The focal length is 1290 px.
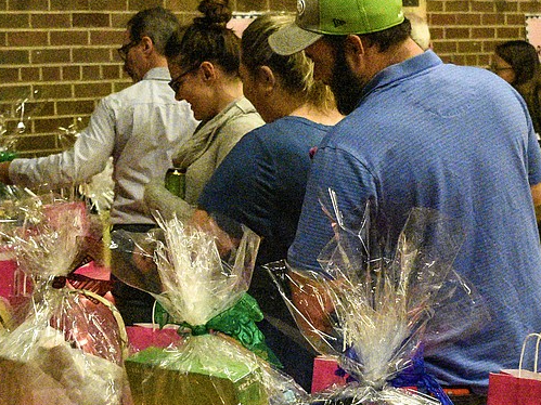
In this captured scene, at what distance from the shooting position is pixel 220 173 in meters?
2.67

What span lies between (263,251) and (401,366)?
94 centimetres

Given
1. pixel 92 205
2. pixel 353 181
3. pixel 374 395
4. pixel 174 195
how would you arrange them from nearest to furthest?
pixel 374 395 < pixel 353 181 < pixel 174 195 < pixel 92 205

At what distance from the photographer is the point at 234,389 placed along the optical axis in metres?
1.80

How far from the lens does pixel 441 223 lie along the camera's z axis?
201 centimetres

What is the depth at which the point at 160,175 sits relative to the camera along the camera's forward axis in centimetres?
432

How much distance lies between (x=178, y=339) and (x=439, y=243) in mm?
451

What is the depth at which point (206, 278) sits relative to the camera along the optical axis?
194 cm

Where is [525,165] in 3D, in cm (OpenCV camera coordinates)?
(45, -7, 227)

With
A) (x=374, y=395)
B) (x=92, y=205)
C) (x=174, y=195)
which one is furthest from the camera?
(x=92, y=205)

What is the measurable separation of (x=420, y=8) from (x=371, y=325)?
179 inches

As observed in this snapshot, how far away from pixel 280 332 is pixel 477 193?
65 centimetres

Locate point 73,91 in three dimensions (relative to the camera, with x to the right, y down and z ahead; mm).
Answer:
(-814, -460, 5416)

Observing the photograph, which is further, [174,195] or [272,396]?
[174,195]

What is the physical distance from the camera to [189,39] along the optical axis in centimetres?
324

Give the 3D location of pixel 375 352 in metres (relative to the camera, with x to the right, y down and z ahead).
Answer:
(0.14, 0.20, 1.75)

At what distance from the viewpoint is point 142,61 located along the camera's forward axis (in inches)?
179

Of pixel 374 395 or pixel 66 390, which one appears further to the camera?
pixel 66 390

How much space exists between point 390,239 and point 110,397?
0.53m

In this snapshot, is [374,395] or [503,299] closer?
[374,395]

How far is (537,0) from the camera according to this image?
7.28m

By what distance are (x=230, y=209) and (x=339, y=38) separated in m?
0.53

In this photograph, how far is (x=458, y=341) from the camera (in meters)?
2.08
